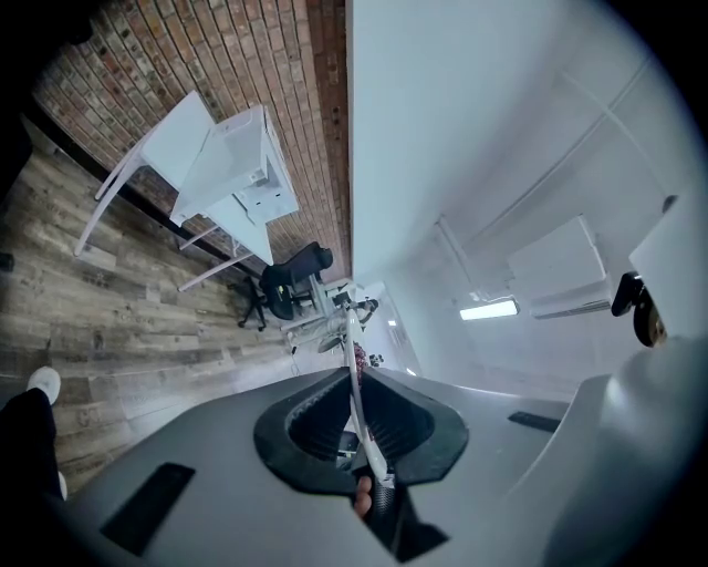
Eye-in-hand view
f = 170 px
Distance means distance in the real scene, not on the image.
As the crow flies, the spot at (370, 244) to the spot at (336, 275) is 130 cm.
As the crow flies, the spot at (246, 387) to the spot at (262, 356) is 48 cm.
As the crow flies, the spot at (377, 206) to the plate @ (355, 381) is 154 cm.
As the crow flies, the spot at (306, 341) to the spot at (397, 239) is 206 cm.
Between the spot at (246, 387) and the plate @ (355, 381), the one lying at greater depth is the spot at (246, 387).
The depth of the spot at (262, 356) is 171 cm.
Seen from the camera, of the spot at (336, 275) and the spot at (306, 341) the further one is the spot at (336, 275).
